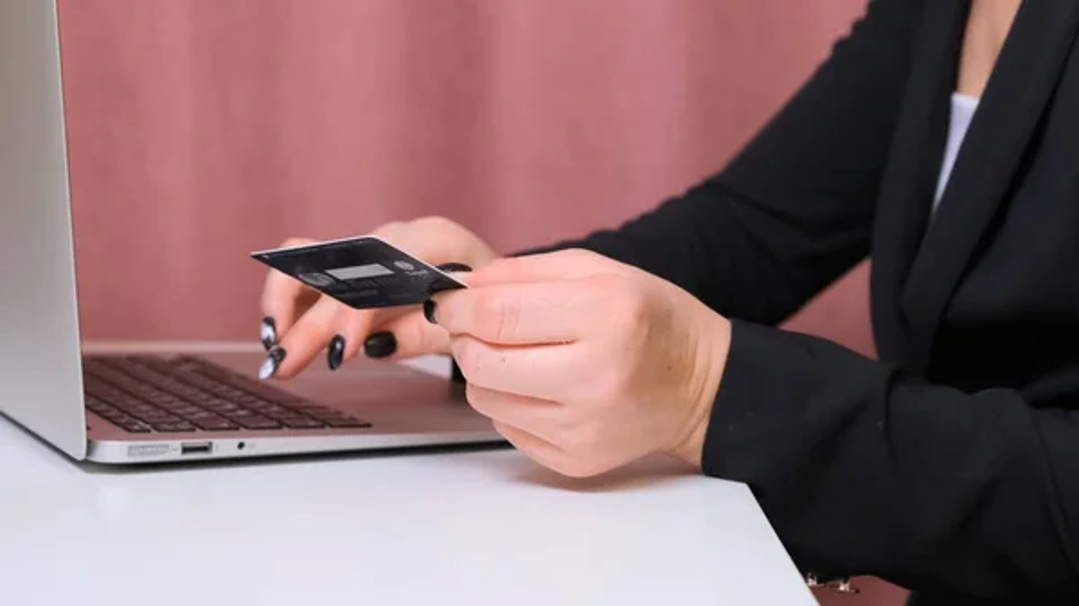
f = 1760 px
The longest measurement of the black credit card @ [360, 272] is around eight centimetres.
